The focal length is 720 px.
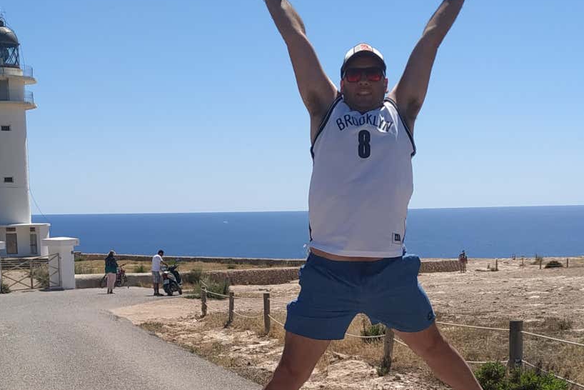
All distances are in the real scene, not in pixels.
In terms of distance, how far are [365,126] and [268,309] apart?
11.5 meters

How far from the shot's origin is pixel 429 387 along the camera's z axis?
9.14 m

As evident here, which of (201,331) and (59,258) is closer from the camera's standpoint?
(201,331)

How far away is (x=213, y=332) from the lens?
15091 millimetres

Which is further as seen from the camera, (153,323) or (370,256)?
(153,323)

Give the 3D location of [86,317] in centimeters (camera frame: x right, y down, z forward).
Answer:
(-491, 292, 1716)

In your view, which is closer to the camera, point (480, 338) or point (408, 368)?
point (408, 368)

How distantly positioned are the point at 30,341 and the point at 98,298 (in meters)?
9.25

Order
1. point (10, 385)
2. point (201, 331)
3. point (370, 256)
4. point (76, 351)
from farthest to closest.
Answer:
1. point (201, 331)
2. point (76, 351)
3. point (10, 385)
4. point (370, 256)

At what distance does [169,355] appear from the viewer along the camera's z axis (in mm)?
11511

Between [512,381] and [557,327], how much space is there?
7.58 m

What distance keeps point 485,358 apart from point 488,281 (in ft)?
71.1

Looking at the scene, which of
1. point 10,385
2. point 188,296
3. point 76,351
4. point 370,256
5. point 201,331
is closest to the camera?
point 370,256

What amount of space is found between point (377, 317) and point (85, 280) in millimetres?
26690

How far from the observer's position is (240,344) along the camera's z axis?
1322 centimetres

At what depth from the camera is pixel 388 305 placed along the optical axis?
289 centimetres

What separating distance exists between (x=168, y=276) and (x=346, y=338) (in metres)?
12.8

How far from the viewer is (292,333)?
2.91m

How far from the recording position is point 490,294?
80.3 ft

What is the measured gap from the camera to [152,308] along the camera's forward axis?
19958 millimetres

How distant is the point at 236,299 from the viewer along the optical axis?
23.4m

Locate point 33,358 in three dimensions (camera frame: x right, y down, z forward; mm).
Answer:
(-4064, 2569, 11299)

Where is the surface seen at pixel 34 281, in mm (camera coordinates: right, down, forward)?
(-9756, 3288, 27287)
